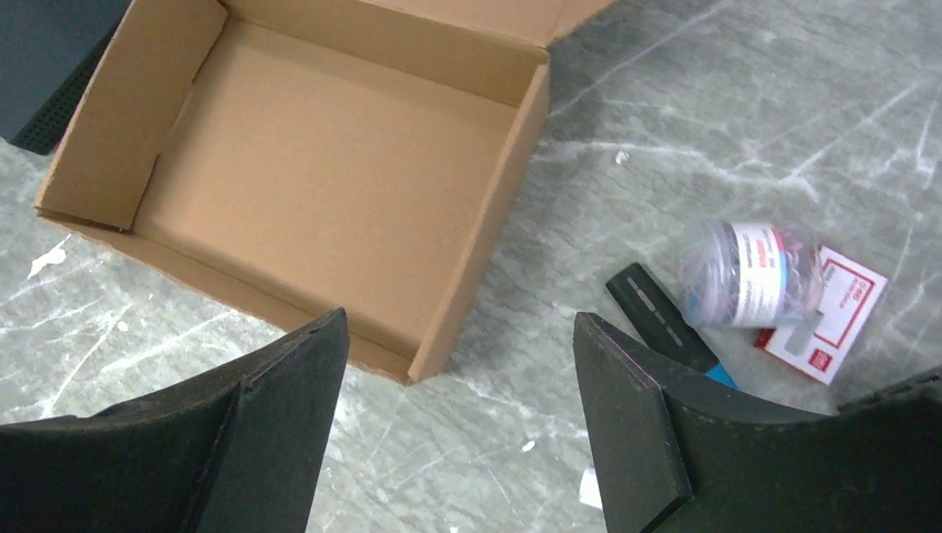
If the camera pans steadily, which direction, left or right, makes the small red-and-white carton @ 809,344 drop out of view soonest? left
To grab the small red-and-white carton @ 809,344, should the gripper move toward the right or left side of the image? right
